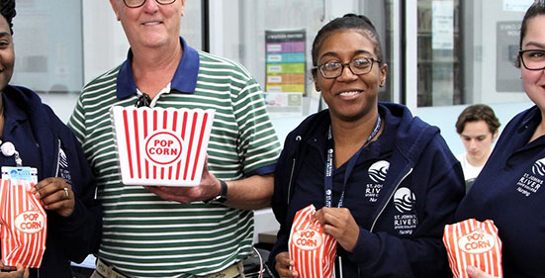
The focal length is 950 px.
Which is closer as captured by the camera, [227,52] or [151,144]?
[151,144]

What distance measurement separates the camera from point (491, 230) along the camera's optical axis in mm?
2101

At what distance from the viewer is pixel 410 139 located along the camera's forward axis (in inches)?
93.6

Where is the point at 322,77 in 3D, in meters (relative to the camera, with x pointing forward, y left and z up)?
(2.41, -0.13, 0.15)

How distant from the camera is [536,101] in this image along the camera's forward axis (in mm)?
2185

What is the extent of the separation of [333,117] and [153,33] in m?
0.53

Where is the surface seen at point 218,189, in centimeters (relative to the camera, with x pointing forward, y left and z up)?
(243, 14, -13)

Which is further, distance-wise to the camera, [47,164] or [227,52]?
[227,52]

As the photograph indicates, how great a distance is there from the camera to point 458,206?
235 centimetres

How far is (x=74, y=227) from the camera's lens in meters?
2.44

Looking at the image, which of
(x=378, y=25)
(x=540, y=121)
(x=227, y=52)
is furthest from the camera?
(x=378, y=25)

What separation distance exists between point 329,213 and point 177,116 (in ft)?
1.44

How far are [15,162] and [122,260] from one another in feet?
1.36

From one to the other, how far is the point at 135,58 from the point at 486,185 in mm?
1027

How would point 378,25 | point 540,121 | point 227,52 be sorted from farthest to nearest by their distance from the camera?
point 378,25, point 227,52, point 540,121

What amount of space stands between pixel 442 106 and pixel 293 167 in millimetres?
4477

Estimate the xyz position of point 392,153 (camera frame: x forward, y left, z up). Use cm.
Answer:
(238, -29, -4)

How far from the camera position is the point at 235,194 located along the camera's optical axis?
2512 mm

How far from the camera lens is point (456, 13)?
22.9ft

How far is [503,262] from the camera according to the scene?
7.11ft

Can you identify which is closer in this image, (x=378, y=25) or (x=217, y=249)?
(x=217, y=249)

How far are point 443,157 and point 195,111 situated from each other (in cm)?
62

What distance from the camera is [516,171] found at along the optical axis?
2188mm
